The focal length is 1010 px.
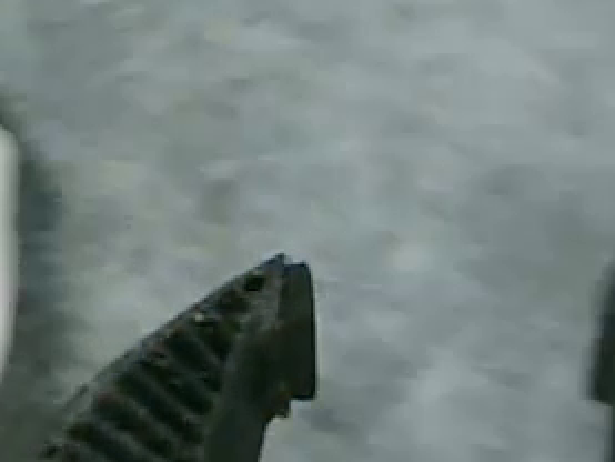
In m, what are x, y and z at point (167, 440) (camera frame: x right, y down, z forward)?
(-0.014, 0.021, 0.101)

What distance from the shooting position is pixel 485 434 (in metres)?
0.17

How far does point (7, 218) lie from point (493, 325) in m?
0.08

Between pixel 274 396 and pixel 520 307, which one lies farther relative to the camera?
pixel 520 307

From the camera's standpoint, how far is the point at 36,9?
160 mm

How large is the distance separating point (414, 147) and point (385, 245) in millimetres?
17

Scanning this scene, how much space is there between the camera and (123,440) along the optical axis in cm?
10.0

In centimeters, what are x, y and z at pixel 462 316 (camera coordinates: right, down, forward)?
(2.6, 1.4, 16.7)

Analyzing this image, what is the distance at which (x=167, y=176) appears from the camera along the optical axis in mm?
165

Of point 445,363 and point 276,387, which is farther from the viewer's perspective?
point 445,363

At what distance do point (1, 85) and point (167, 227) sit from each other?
3.5cm

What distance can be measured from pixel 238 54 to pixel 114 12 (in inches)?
0.82

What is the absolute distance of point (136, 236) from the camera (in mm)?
168

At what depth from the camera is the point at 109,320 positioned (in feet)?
0.56

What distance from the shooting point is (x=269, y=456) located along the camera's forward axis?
0.18 metres

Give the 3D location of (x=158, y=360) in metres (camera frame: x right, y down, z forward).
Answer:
(-0.016, 0.014, 0.112)

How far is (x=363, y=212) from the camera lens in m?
0.16

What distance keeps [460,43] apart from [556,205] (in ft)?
0.10

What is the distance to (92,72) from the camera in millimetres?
162
